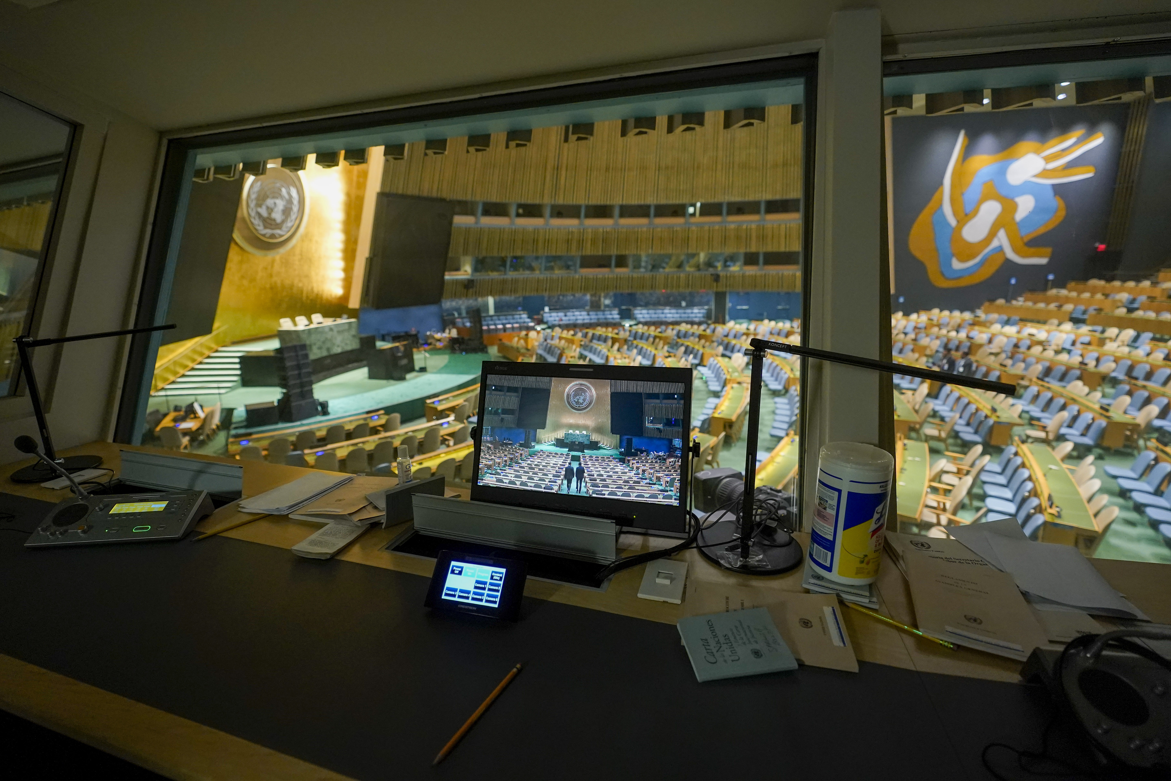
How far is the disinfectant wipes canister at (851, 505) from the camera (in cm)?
102.5
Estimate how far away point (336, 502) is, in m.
1.458
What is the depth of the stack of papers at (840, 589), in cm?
105.8
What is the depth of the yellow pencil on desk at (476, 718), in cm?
74.9
